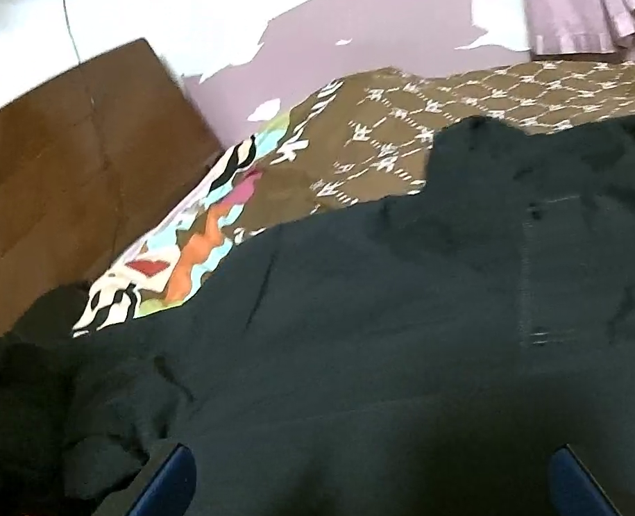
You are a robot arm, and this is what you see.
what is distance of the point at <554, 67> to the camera 69.4cm
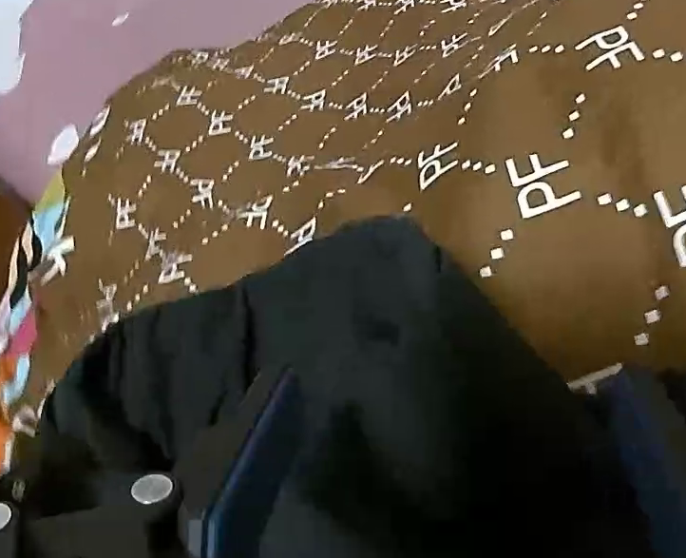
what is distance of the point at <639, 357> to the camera 18.3cm
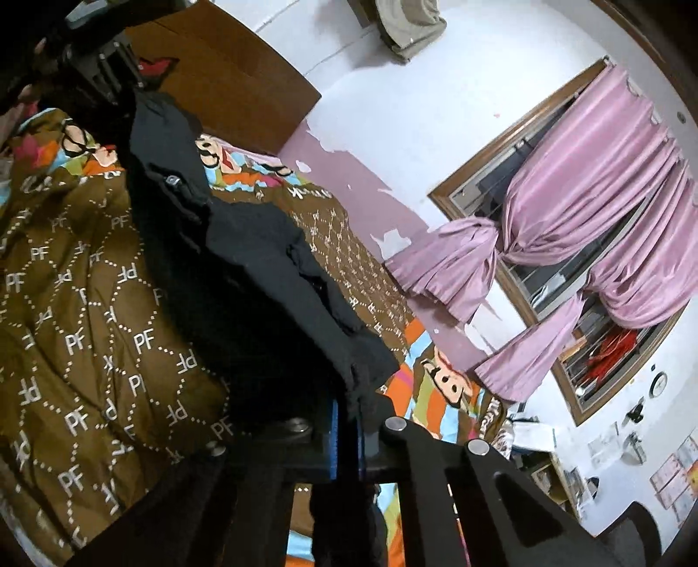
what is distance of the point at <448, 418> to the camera 90.3cm
